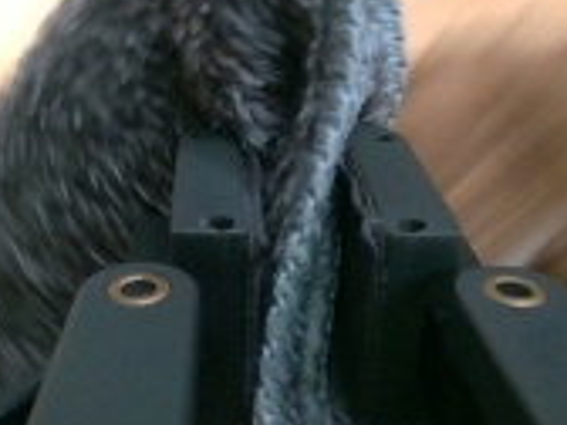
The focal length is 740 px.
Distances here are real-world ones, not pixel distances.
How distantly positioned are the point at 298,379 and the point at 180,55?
5.2cm

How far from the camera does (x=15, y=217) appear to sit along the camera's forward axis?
12.3 centimetres

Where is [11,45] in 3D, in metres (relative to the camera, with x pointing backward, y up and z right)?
(-0.250, 0.059, -0.096)

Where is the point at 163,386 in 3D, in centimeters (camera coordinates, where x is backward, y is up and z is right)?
(-6.3, -1.5, -1.0)

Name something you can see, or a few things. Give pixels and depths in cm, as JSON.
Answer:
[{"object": "cloth", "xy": [200, 25], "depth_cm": 10.7}]

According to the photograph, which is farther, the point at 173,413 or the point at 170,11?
the point at 170,11

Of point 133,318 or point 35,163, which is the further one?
point 35,163

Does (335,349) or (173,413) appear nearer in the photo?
(173,413)

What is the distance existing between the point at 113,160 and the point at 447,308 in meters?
0.060

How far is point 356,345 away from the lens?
0.090 metres

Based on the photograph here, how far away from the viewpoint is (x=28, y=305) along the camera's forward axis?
0.400 ft

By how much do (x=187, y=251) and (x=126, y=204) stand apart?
0.036 metres

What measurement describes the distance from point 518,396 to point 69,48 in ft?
0.304

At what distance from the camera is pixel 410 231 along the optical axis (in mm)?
86

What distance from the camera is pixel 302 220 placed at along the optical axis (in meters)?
0.094

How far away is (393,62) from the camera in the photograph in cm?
11.3

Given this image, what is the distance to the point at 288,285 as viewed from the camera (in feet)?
0.300

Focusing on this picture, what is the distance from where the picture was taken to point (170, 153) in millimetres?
115
